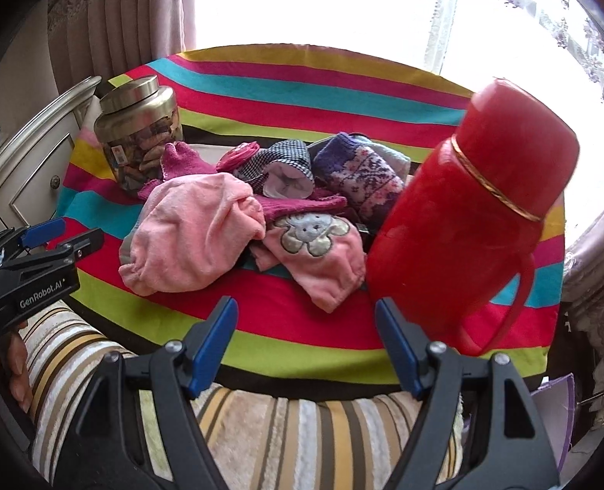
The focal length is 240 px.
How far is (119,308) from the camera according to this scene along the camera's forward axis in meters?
0.207

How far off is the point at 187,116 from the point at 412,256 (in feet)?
1.612

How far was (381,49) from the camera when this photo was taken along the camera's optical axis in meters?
0.416

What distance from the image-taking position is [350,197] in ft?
0.906

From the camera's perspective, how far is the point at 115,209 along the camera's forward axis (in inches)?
11.45

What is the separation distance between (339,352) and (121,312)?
9.40 inches

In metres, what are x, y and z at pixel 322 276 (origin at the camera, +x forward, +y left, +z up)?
(0.221, -0.019, -0.029)

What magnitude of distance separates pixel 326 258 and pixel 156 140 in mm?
278

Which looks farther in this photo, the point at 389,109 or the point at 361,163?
the point at 389,109

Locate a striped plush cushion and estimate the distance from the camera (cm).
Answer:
(303, 432), 11.5 cm

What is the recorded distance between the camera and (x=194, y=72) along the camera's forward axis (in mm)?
416

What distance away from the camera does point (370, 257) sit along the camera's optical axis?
0.743ft

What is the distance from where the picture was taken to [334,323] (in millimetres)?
218

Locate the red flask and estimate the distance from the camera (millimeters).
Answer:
(469, 212), 114 millimeters

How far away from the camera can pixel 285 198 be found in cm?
26.7

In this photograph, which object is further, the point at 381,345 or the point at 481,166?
the point at 381,345

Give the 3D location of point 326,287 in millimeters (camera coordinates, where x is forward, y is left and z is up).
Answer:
(215, -23, -38)

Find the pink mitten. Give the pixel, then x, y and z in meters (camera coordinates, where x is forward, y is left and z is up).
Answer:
(319, 247), at (0.223, -0.016, -0.002)

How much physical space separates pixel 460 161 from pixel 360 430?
178 millimetres

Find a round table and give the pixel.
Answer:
(264,351)

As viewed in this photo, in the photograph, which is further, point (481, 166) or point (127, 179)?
point (127, 179)
